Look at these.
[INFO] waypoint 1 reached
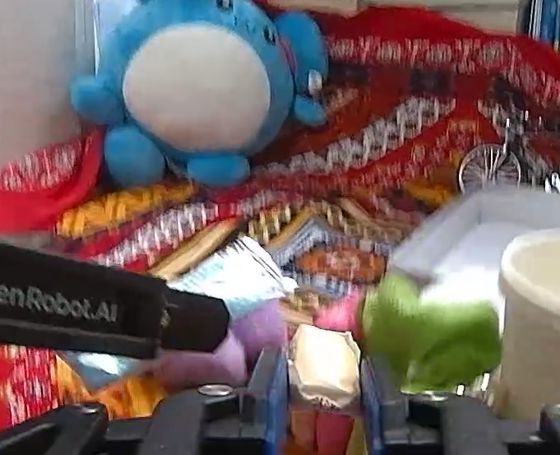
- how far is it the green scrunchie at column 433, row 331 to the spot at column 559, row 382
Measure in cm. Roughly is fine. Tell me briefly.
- Just about 5cm.
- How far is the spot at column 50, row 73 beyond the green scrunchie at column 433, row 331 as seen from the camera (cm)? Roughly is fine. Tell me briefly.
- By about 36cm.
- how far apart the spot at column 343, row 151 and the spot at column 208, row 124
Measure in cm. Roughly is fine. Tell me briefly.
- The distance is about 16cm.
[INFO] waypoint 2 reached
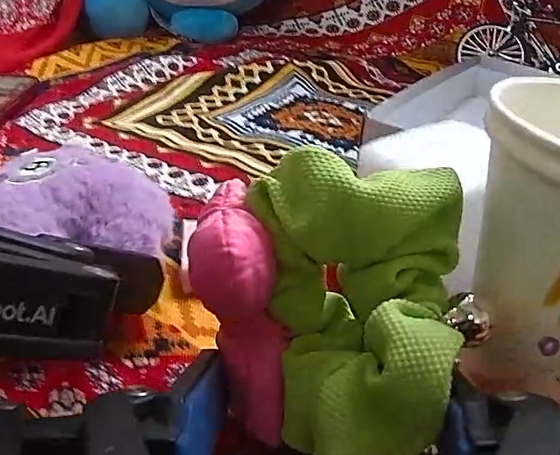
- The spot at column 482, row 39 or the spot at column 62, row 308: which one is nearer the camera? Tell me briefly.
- The spot at column 62, row 308 is the nearer one.
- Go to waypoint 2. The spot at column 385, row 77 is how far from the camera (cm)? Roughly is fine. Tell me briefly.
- 50cm, roughly.
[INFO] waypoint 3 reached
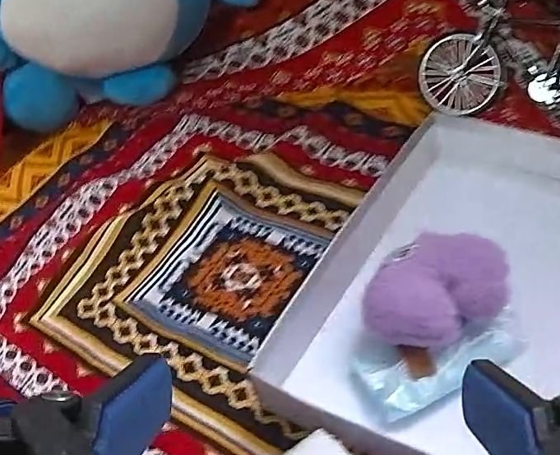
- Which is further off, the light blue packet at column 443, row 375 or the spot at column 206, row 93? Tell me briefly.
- The more distant is the spot at column 206, row 93.
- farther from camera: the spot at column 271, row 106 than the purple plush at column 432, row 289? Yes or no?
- yes
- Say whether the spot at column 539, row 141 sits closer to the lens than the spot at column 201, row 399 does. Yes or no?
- no
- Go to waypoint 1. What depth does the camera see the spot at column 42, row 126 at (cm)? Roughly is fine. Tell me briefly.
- Roughly 57cm from the viewpoint.
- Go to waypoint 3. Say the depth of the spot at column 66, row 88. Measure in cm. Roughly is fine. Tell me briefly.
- That's 51cm.
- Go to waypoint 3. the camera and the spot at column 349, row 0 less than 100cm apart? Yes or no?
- yes
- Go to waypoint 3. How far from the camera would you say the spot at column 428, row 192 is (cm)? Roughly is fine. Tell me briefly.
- It's 39cm away.
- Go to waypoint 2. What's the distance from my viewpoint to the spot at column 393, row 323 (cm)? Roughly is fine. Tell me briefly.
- Approximately 11cm.
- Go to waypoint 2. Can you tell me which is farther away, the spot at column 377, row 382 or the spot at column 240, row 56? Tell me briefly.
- the spot at column 240, row 56
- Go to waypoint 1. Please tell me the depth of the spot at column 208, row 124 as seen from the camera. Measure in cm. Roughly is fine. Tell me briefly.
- Its depth is about 60cm.
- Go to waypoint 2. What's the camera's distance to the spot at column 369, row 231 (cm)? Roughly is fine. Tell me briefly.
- It's roughly 13cm from the lens.
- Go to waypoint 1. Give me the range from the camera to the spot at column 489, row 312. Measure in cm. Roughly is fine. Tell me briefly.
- 20cm, roughly.
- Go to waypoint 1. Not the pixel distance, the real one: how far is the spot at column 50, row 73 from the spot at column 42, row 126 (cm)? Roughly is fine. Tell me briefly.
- roughly 5cm
